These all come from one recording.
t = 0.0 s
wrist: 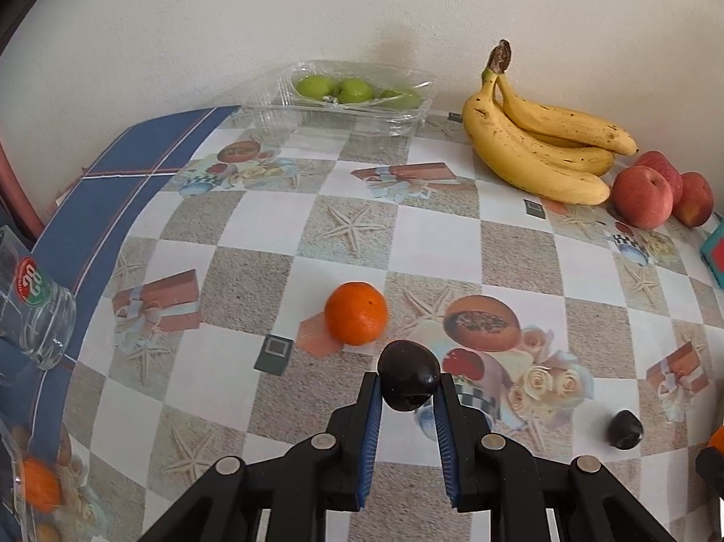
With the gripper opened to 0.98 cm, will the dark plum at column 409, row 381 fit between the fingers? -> no
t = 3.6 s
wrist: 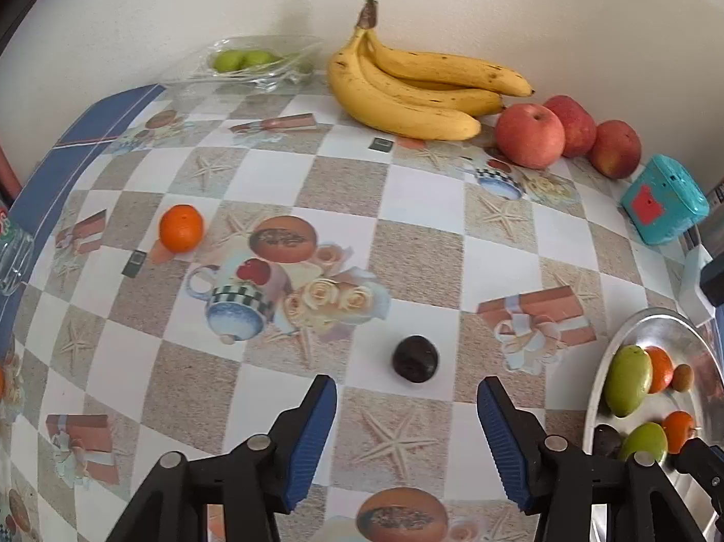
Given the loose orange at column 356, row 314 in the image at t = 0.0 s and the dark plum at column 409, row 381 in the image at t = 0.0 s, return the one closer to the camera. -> dark plum
